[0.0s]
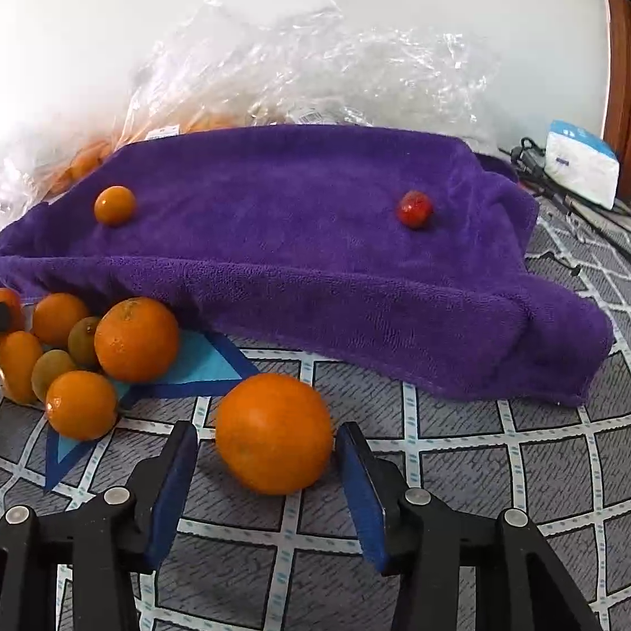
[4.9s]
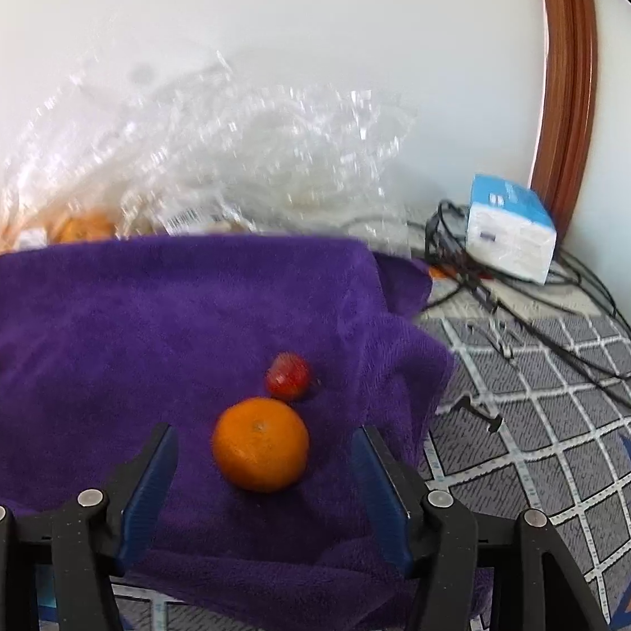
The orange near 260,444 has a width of 40 millimetres.
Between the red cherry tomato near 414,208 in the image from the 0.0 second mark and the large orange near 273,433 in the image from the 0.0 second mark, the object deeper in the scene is the red cherry tomato.
